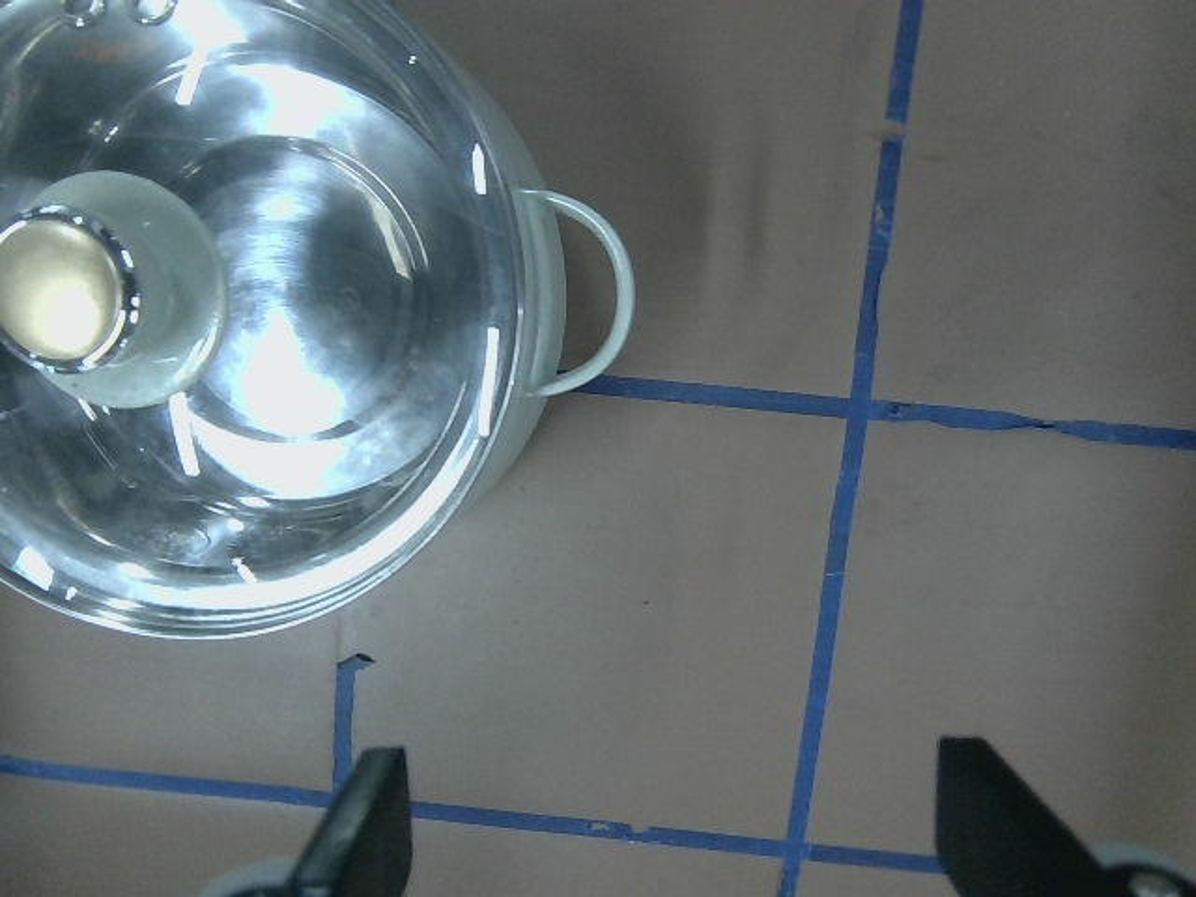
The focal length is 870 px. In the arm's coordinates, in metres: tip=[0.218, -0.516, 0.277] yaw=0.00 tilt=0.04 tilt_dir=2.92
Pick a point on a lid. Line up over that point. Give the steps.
Lid: at (258, 238)
Spot straight below the gripper: (647, 507)
Gap right in the image ≈ -0.167 m
Gap up in the image ≈ 0.130 m
Image right, in the arm's axes = (cos(yaw), sin(yaw)) = (cos(0.00), sin(0.00)) = (1.000, 0.000)
Image up, in the arm's axes = (-sin(yaw), cos(yaw)) = (0.000, 1.000)
Move = gap right · image right + gap up · image up = -0.167 · (1.000, 0.000) + 0.130 · (0.000, 1.000) = (-0.167, 0.130) m
New position = tip + move = (0.218, -0.516) + (-0.167, 0.130) = (0.051, -0.386) m
Length of the move = √((-0.167)² + 0.130²) = 0.212 m
Lined up before the move (within 0.02 m)? 0.212 ≥ 0.02, so no
